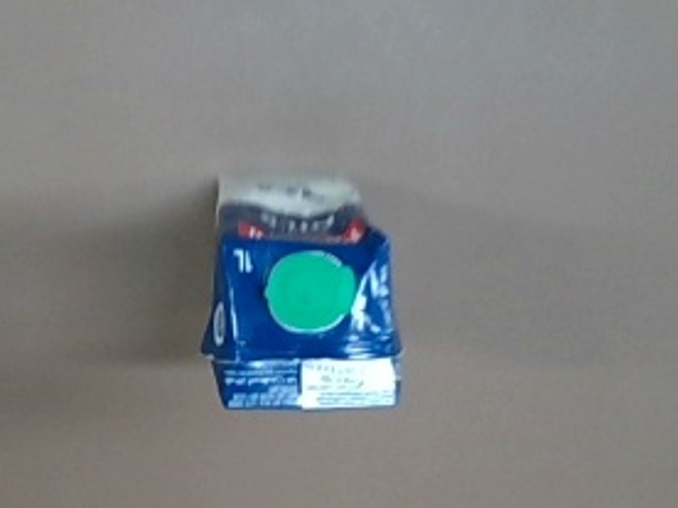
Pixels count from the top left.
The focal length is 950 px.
From this photo, how wide is the green cap, in m? Leave out the unit. 0.036
Along the viewing direction, how far away is the green cap, in m? Leave out the unit. 0.384
